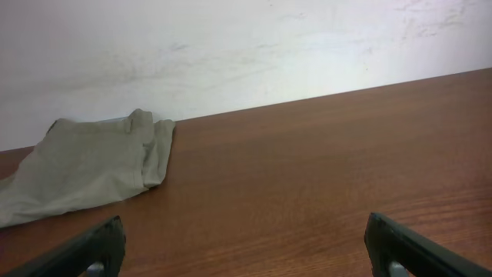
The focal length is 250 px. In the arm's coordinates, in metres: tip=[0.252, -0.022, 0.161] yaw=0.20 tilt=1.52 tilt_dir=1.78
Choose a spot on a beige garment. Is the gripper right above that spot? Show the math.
Beige garment: at (96, 162)
Going straight down, the gripper lands: below the picture
Offset right in the picture: about -0.279 m
Offset up in the picture: about 0.288 m
Picture right, in the arm's axes = (cos(yaw), sin(yaw)) = (cos(0.20), sin(0.20)) = (0.980, 0.199)
Picture up, in the arm's axes = (-sin(yaw), cos(yaw)) = (-0.199, 0.980)
Move = offset right * picture right + offset up * picture up = -0.279 * (0.980, 0.199) + 0.288 * (-0.199, 0.980) = (-0.331, 0.227) m
Target = tip + move = (0.252, -0.022) + (-0.331, 0.227) = (-0.079, 0.205) m
Length of the move = sqrt((-0.331)^2 + 0.227^2) = 0.401 m
Lined up (within 0.02 m)? 0.401 >= 0.02, so no
